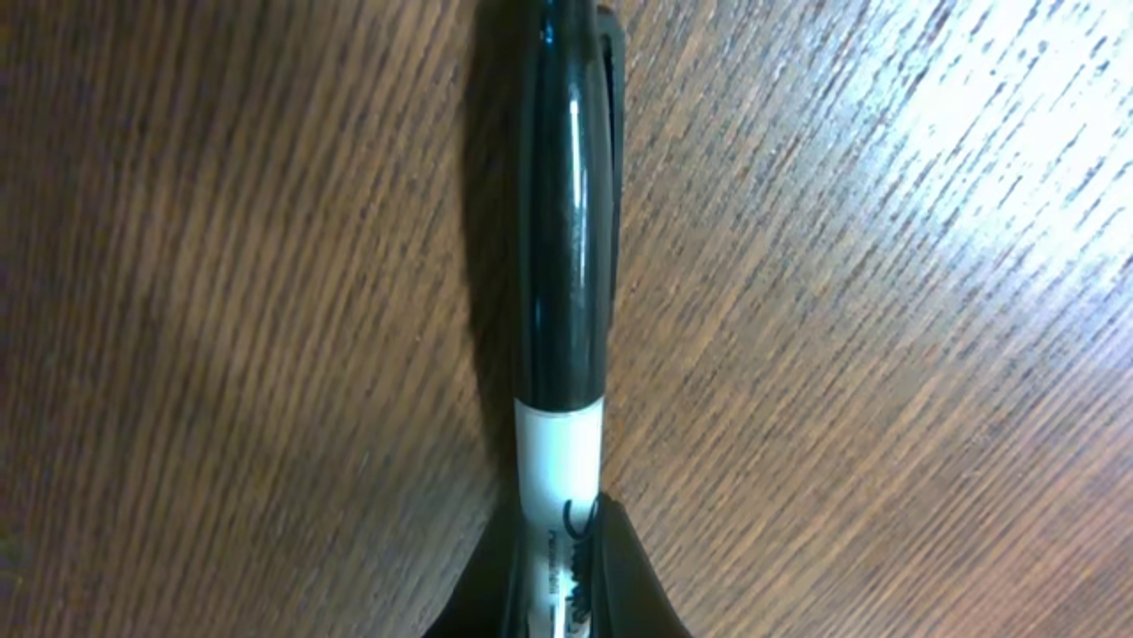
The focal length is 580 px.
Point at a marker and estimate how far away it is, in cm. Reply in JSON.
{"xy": [572, 87], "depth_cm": 6.5}
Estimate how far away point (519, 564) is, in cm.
7.3
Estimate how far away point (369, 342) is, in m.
0.085
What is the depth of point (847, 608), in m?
0.104
